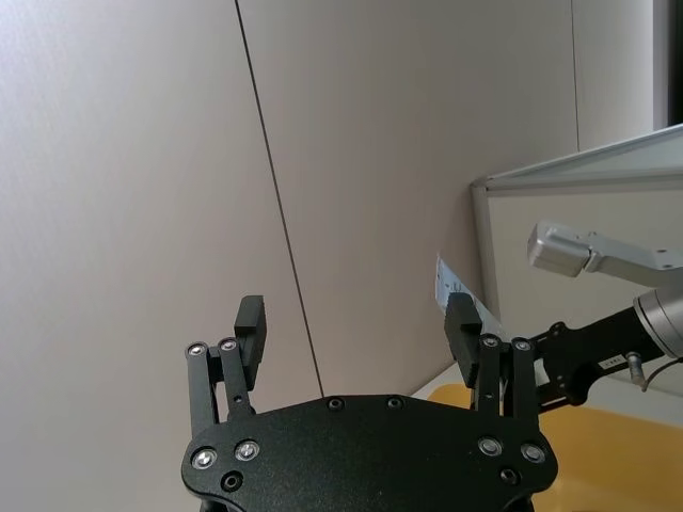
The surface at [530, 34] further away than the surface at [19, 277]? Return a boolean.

true

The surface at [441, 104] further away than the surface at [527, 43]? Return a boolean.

false

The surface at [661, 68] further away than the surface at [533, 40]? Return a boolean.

true

